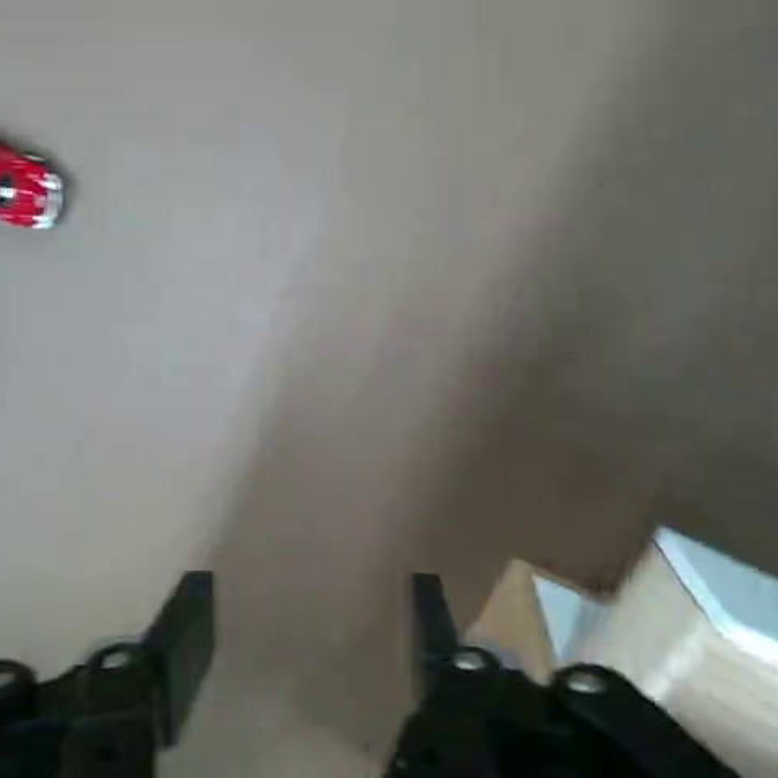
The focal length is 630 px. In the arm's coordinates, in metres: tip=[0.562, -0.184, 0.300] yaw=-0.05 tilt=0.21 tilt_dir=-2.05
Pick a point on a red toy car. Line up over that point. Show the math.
Red toy car: at (13, 185)
Spot straight below the gripper: (379, 336)
Error right in the image ≈ -0.237 m
Error up in the image ≈ 0.103 m
Image right, in the arm's axes = (cos(yaw), sin(yaw)) = (cos(-0.05), sin(-0.05)) = (0.999, -0.050)
Image up, in the arm's axes = (-sin(yaw), cos(yaw)) = (0.050, 0.999)
Move = error right × image right + error up × image up = -0.237 × (0.999, -0.050) + 0.103 × (0.050, 0.999) = (-0.232, 0.115) m
Goal = tip + move = (0.562, -0.184) + (-0.232, 0.115) = (0.330, -0.069) m
Distance to move = √((-0.232)² + 0.115²) = 0.259 m
Lined up already (within 0.02 m)? 0.259 ≥ 0.02, so no
